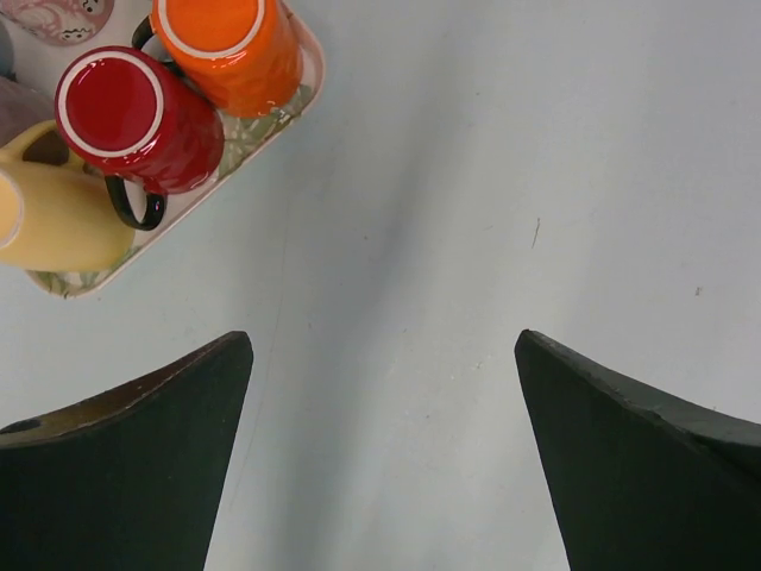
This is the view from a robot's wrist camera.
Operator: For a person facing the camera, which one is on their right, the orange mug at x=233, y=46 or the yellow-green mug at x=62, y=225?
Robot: the yellow-green mug
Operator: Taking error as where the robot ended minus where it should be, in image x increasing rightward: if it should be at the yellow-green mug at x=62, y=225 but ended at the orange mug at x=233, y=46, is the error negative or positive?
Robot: positive
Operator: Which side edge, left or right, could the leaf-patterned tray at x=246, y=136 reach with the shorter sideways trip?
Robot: left
